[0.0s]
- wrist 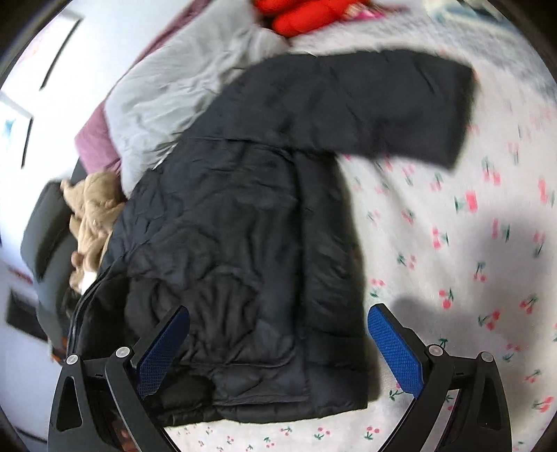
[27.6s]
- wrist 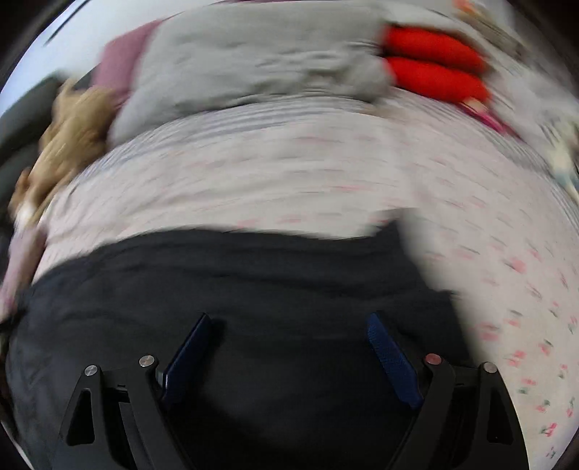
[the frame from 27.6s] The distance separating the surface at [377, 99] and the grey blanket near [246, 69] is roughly thirty-three centimetres.
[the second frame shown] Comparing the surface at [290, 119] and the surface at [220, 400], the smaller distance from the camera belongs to the surface at [220, 400].
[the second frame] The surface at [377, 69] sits forty centimetres from the camera.
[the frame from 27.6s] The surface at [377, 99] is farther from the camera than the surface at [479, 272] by thirty centimetres.
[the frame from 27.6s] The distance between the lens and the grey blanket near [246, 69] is forty centimetres.
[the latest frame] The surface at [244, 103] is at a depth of forty-two centimetres.
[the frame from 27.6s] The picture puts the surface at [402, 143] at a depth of twenty-seven centimetres.
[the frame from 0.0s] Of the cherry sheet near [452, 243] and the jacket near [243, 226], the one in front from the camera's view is the cherry sheet.
